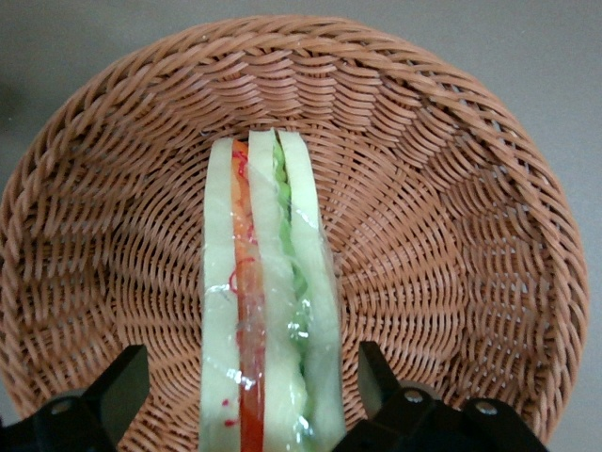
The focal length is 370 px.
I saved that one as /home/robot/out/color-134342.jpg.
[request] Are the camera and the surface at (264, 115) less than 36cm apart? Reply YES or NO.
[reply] YES.
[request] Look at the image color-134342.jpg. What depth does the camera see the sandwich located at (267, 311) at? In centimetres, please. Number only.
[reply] 13.0
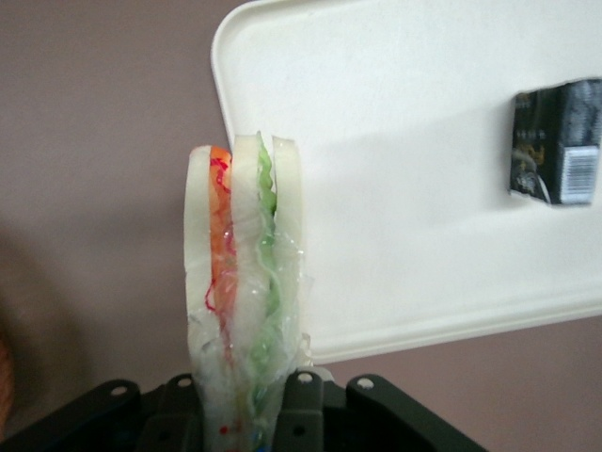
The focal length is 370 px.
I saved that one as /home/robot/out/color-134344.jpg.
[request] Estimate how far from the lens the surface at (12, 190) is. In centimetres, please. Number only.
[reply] 27.9
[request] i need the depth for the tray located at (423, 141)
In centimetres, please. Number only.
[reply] 26.9
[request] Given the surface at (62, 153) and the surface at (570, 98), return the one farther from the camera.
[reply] surface at (62, 153)
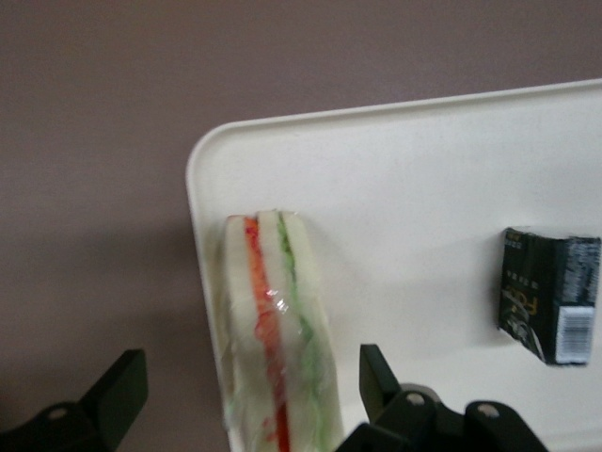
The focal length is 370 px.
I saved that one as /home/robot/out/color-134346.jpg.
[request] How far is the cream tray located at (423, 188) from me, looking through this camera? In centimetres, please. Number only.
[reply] 24.8
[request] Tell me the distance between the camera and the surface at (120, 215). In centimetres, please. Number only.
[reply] 24.5
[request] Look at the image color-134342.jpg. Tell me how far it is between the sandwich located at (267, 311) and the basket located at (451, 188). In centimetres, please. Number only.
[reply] 12.3
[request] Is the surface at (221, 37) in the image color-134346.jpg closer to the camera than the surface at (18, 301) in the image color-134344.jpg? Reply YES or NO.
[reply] YES.
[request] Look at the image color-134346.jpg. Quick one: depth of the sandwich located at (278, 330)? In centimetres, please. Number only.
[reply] 16.5
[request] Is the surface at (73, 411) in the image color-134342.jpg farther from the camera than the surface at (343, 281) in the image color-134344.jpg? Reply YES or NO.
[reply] NO.
